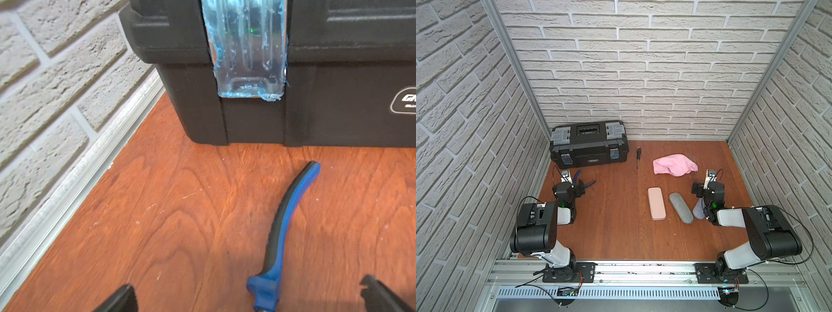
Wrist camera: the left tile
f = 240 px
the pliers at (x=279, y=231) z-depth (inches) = 6.2
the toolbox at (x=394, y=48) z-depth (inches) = 4.4
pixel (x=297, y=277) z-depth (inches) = 5.7
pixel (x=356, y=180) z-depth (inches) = 6.9
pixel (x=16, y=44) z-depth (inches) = 9.5
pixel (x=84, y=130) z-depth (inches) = 12.2
